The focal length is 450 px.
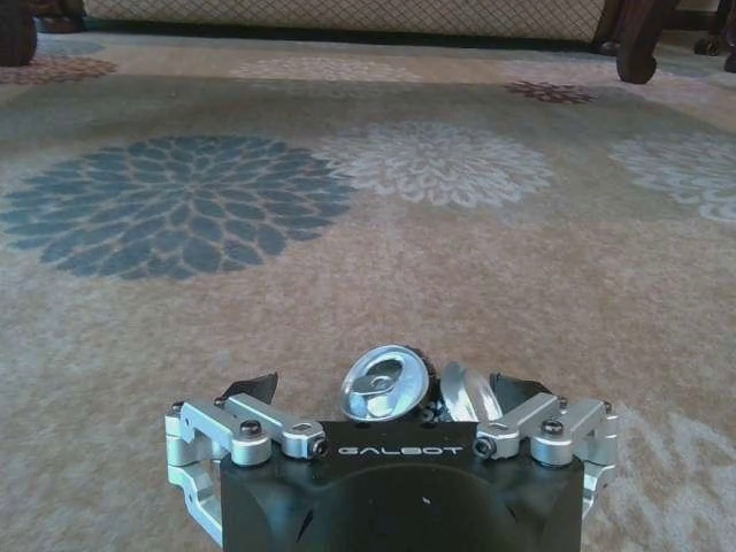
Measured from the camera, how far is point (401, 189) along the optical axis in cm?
57.2

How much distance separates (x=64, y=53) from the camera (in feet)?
3.699

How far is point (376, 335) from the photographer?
0.350m

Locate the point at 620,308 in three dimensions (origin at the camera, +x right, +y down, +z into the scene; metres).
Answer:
(0.228, 0.026, 0.393)

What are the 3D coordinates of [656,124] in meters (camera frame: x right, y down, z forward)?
(0.584, -0.307, 0.881)

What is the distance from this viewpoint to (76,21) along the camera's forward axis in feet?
4.480

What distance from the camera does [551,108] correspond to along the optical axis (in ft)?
3.080

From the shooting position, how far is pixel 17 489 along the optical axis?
237 millimetres

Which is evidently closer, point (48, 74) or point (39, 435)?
point (39, 435)

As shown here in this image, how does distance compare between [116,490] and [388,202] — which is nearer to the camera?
[116,490]

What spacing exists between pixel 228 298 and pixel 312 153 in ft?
1.125

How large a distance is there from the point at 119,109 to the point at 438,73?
77.6 cm

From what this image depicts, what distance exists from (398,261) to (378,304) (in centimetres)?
7.0

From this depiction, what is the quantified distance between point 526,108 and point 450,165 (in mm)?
400

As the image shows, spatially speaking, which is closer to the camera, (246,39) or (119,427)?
(119,427)

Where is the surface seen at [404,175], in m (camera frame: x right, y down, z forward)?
(0.057, -0.141, 0.607)

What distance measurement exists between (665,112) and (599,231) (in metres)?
0.685

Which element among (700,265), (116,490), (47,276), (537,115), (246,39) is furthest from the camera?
(246,39)

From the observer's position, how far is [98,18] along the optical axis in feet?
4.538

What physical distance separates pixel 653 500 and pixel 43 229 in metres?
0.553

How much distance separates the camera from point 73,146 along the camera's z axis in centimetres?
62.7

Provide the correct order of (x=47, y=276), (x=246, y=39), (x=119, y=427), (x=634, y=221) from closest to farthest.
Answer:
(x=119, y=427) < (x=47, y=276) < (x=634, y=221) < (x=246, y=39)

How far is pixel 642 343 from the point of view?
0.358 meters
